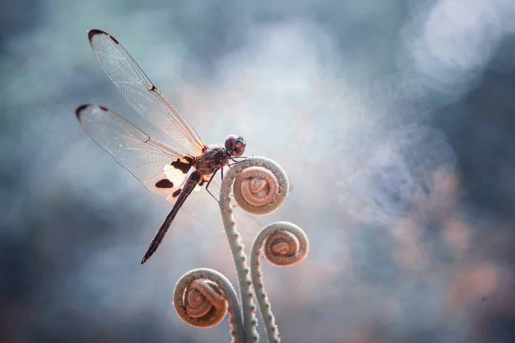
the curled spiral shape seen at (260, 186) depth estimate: 9.9 cm
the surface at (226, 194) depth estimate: 10.1 cm
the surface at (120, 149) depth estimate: 12.4 cm
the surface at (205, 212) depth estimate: 14.7 cm
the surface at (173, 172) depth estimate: 13.6 cm
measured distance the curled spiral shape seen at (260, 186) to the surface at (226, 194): 0.8 cm
